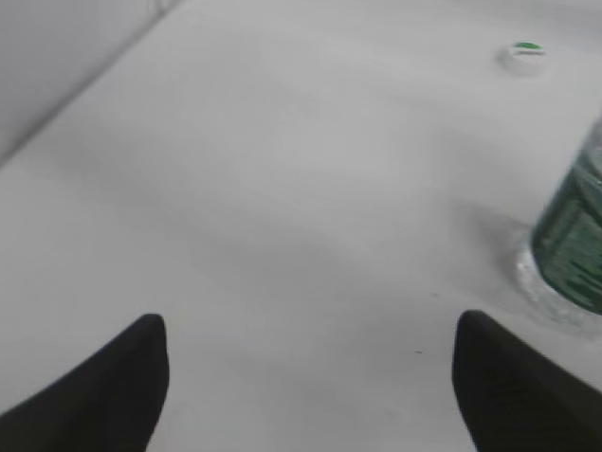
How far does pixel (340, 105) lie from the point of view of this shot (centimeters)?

38.9 centimeters

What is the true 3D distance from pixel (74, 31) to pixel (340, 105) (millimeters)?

237 millimeters

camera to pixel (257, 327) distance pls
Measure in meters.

0.273 meters

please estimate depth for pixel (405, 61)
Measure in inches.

16.6 inches

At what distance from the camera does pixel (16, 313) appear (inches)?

11.1 inches

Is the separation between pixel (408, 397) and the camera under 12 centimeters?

no

